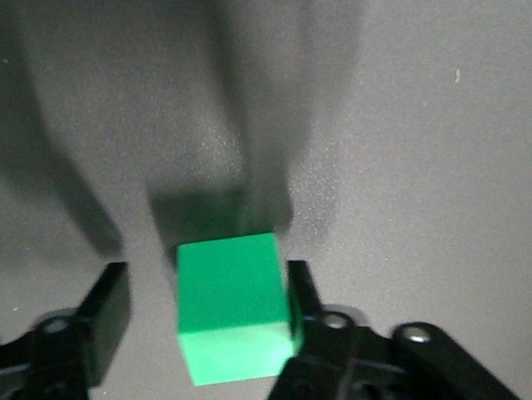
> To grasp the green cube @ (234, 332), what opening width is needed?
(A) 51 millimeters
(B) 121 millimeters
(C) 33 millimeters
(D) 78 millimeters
C
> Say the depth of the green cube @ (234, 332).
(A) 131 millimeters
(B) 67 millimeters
A
